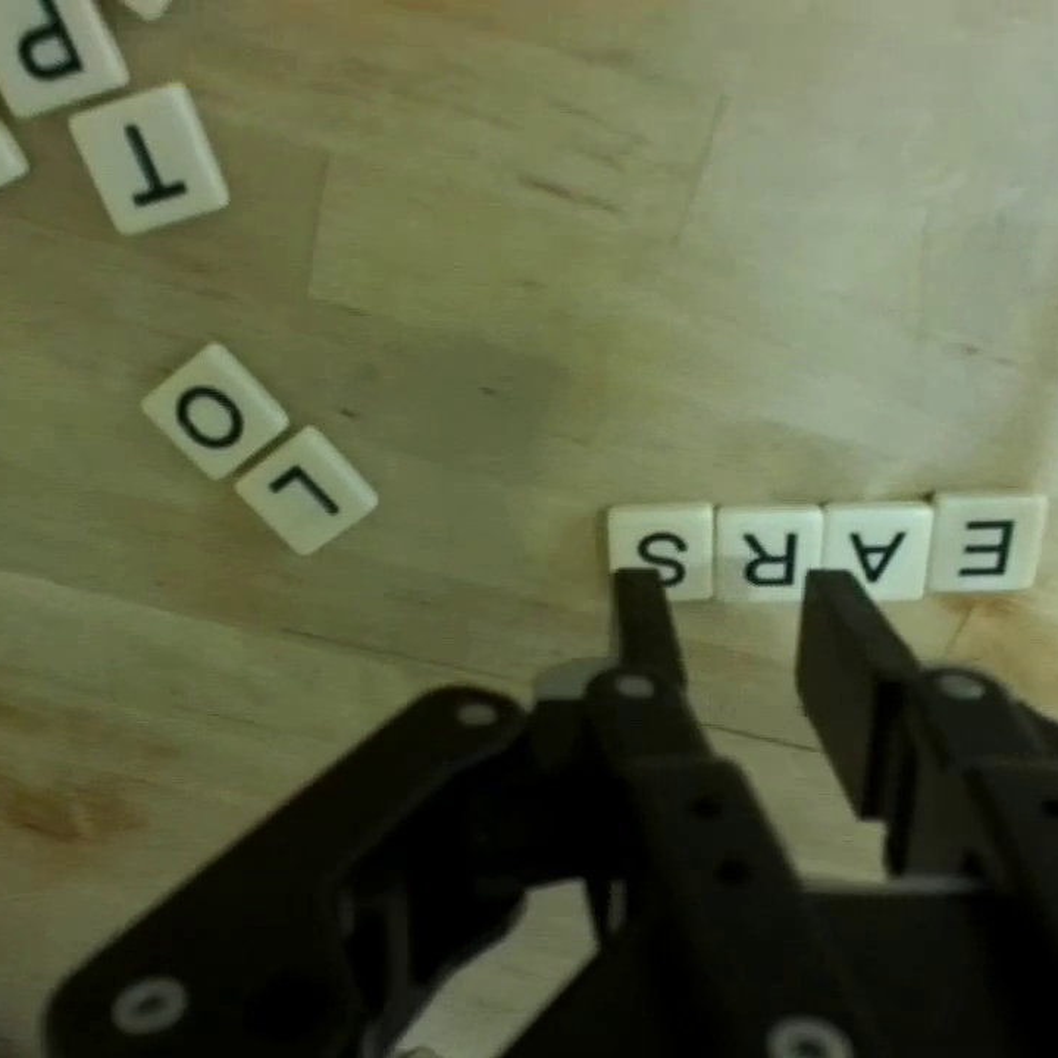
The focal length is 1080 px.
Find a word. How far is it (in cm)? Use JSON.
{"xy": [952, 545], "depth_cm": 18.9}
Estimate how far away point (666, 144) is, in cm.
16.3
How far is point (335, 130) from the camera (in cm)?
16.5
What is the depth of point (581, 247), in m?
0.171
